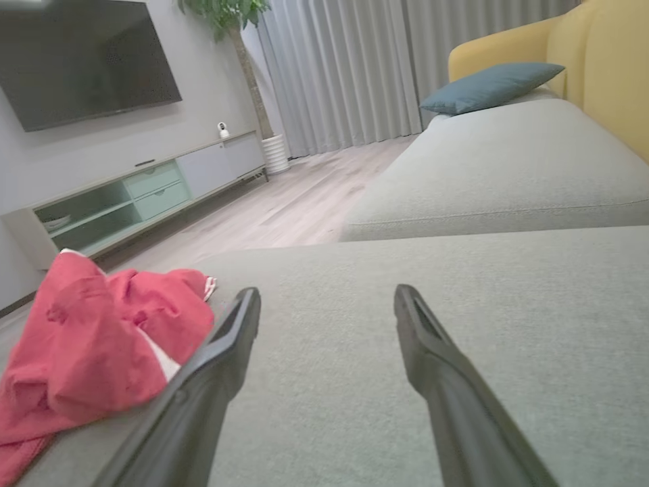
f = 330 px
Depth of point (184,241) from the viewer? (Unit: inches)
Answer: 84.8 inches, roughly.
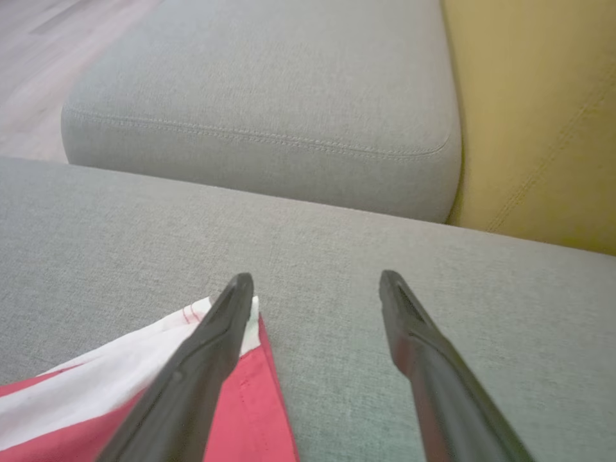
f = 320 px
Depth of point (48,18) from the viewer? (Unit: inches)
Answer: 56.7 inches, roughly.
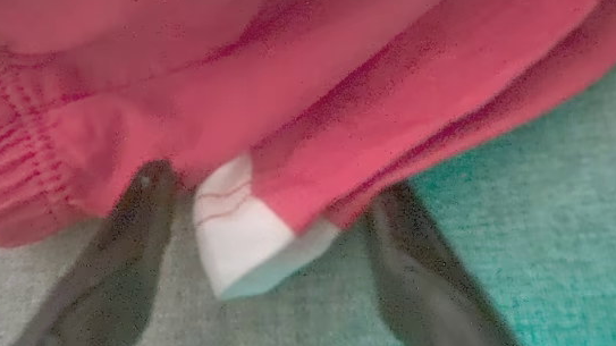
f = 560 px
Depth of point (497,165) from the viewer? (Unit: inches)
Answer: 3.8 inches, roughly.
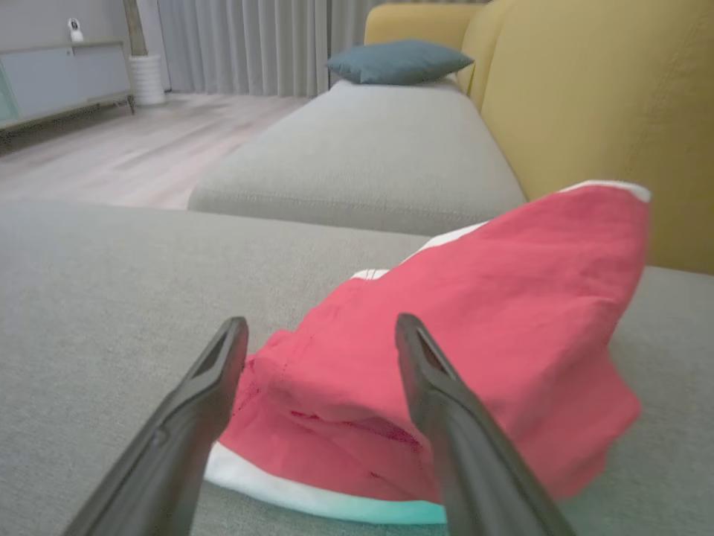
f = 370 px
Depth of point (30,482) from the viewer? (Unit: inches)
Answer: 5.5 inches, roughly.
